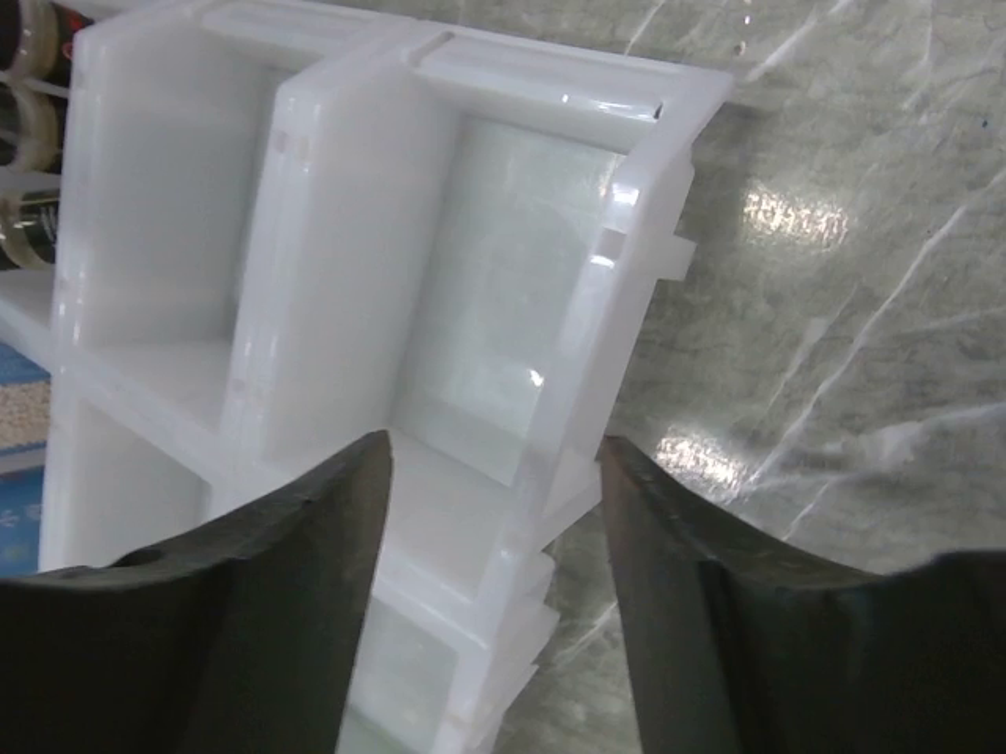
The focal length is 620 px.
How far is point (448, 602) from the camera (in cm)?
19.3
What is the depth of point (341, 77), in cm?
20.0
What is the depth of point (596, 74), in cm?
19.0
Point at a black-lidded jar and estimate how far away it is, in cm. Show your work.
Location: (29, 215)
Opposite edges: (29, 192), (29, 267)
Span in the image = 267 - 192 = 75 px
Physical span ~ 3.7 cm
Distance = focal length * physical span / span in the image = 620 * 3.7 / 75 = 30.6 cm
